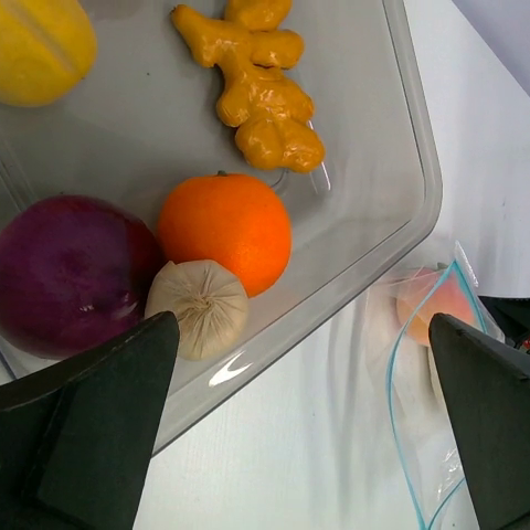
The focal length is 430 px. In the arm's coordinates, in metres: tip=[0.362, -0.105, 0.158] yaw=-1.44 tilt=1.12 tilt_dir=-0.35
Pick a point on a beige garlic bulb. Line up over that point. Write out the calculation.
Beige garlic bulb: at (205, 297)
Spot straight below the gripper: (212, 316)
Gap right in the image: about -0.003 m
Gap up in the image: about 0.008 m
Image right, in the arm's axes = (cos(yaw), sin(yaw)) = (cos(-1.44), sin(-1.44)) = (0.130, -0.991)
Image up, in the arm's axes = (-sin(yaw), cos(yaw)) = (0.991, 0.130)
Move = gap right * image right + gap up * image up = -0.003 * (0.130, -0.991) + 0.008 * (0.991, 0.130) = (0.008, 0.004) m
Target = tip + move = (0.362, -0.105) + (0.008, 0.004) = (0.370, -0.101) m
Length of the move = sqrt(0.008^2 + 0.004^2) = 0.009 m
Lined up before the move (within 0.02 m)? 0.009 < 0.02, so yes
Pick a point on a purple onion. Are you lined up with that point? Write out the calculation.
Purple onion: at (65, 275)
Spot straight below the gripper: (212, 316)
Gap right in the image: about -0.054 m
Gap up in the image: about 0.016 m
Image right, in the arm's axes = (cos(yaw), sin(yaw)) = (cos(-1.44), sin(-1.44)) = (0.130, -0.991)
Image up, in the arm's axes = (-sin(yaw), cos(yaw)) = (0.991, 0.130)
Move = gap right * image right + gap up * image up = -0.054 * (0.130, -0.991) + 0.016 * (0.991, 0.130) = (0.009, 0.056) m
Target = tip + move = (0.362, -0.105) + (0.009, 0.056) = (0.371, -0.049) m
Length of the move = sqrt(0.009^2 + 0.056^2) = 0.057 m
Lined up (within 0.02 m)? 0.057 >= 0.02, so no
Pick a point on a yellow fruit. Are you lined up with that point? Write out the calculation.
Yellow fruit: at (24, 50)
Spot straight below the gripper: (212, 316)
Gap right in the image: about -0.071 m
Gap up in the image: about 0.107 m
Image right, in the arm's axes = (cos(yaw), sin(yaw)) = (cos(-1.44), sin(-1.44)) = (0.130, -0.991)
Image up, in the arm's axes = (-sin(yaw), cos(yaw)) = (0.991, 0.130)
Move = gap right * image right + gap up * image up = -0.071 * (0.130, -0.991) + 0.107 * (0.991, 0.130) = (0.097, 0.084) m
Target = tip + move = (0.362, -0.105) + (0.097, 0.084) = (0.459, -0.021) m
Length of the move = sqrt(0.097^2 + 0.084^2) = 0.128 m
Lined up (within 0.02 m)? 0.128 >= 0.02, so no
